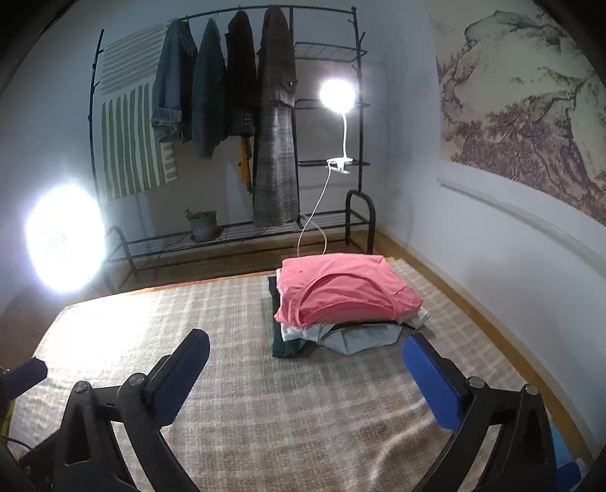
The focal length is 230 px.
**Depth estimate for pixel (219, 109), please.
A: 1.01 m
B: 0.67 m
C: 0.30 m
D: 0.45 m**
B

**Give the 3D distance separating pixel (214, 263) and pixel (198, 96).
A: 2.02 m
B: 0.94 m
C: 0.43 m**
B

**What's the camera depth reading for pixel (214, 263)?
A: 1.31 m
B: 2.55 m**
A

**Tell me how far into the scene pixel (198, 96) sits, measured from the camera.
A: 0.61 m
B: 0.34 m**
A

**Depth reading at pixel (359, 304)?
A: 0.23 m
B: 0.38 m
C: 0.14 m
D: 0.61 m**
B

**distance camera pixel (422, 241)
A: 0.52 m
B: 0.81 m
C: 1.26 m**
C

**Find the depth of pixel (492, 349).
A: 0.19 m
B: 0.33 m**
B

